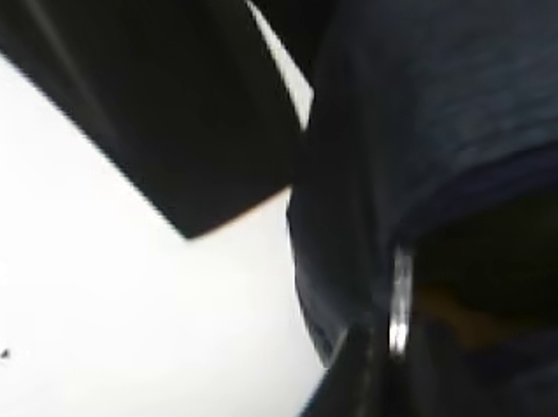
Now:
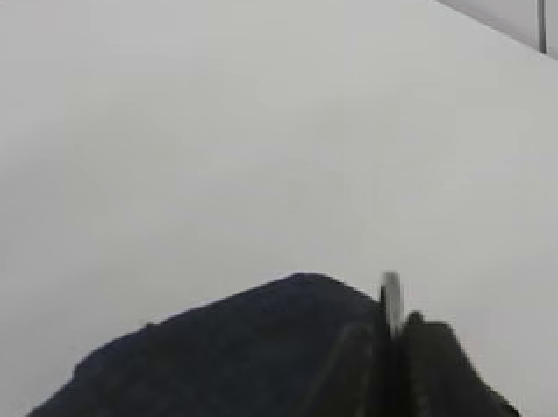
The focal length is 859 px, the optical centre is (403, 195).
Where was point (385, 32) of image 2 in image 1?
out of view
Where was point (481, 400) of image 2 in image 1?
on the gripper
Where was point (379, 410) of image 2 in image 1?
on the gripper
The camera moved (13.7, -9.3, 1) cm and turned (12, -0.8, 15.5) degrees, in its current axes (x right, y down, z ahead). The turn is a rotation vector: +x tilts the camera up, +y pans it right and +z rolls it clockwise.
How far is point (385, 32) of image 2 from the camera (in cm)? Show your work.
Match in image 1: out of view, so can't triangulate
Depth ≈ 61.3 cm
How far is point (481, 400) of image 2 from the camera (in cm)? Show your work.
Match in image 1: it moves with the camera, so can't triangulate
Depth ≈ 9.4 cm
